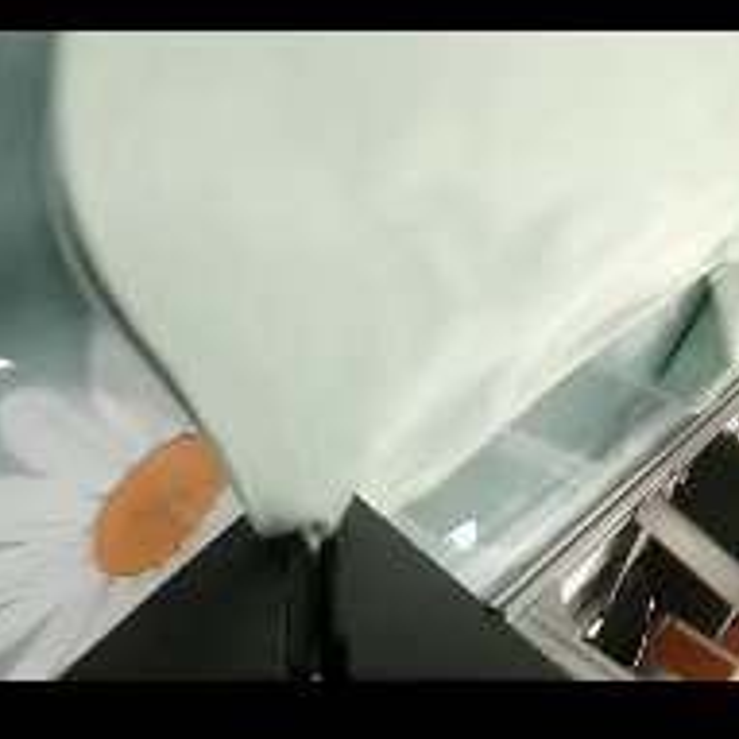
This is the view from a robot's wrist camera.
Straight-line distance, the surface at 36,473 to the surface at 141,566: 48 millimetres.
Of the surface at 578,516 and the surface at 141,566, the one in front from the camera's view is the surface at 141,566.
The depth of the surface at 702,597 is 663 millimetres.
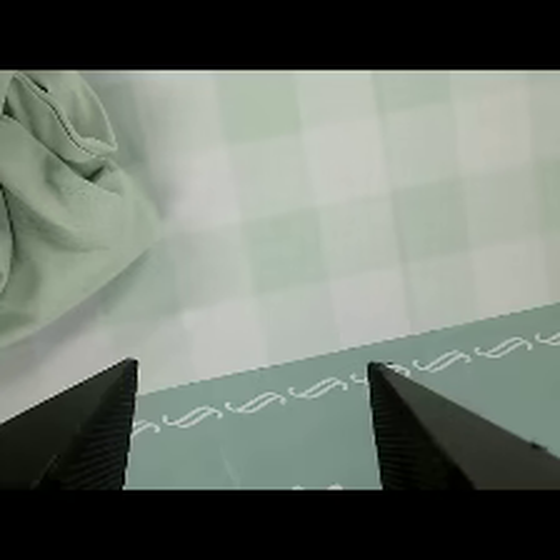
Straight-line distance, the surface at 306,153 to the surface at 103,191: 99 millimetres.
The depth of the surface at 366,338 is 312 millimetres.
